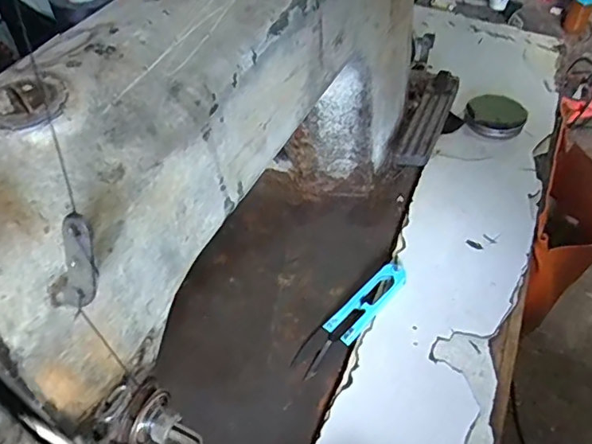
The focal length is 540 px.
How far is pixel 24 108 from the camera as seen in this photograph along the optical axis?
146 mm

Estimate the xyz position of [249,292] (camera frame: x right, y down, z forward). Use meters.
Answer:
(-0.033, 0.051, 0.391)

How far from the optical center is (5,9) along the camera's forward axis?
1.468 metres

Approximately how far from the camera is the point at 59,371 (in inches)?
5.88

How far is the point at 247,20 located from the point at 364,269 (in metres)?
0.238

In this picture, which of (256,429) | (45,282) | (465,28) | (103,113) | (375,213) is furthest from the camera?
(465,28)

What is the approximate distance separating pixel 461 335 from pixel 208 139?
0.246m

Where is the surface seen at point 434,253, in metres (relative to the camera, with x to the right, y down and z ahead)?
(0.103, 0.023, 0.399)

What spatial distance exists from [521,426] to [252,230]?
0.874 meters

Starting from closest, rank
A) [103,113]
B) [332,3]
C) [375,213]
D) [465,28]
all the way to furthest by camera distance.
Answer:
1. [103,113]
2. [332,3]
3. [375,213]
4. [465,28]

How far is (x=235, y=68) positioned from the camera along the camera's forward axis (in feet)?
0.631

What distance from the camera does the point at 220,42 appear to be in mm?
193

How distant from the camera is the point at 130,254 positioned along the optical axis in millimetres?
164

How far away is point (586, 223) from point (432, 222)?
22.4cm

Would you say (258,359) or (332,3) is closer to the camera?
(332,3)

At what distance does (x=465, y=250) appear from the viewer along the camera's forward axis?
410 millimetres

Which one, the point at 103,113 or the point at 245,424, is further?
the point at 245,424

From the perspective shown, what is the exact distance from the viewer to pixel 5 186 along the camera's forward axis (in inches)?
5.29

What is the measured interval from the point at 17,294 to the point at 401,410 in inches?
10.16

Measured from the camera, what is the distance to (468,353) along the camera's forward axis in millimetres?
351

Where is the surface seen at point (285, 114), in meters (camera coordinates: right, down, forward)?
(-0.005, -0.048, 0.241)

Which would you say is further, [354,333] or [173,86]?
[354,333]

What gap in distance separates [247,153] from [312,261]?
0.199m
